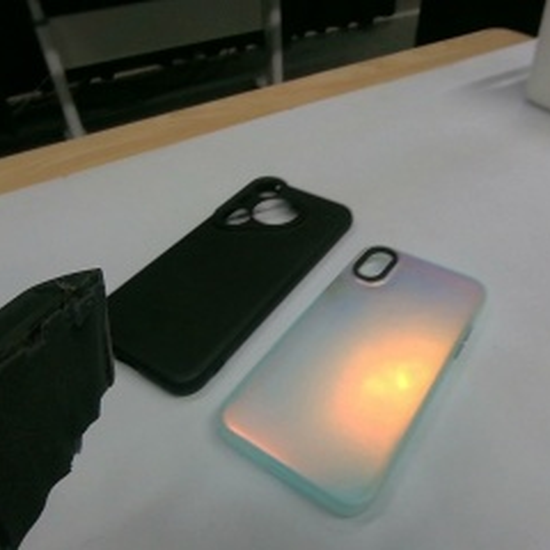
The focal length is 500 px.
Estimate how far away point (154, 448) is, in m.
0.210
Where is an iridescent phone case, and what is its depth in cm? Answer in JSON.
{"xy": [319, 413], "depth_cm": 22.1}
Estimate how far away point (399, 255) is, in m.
0.288
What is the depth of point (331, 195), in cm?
34.6
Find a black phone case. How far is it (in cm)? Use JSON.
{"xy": [195, 303], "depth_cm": 25.9}
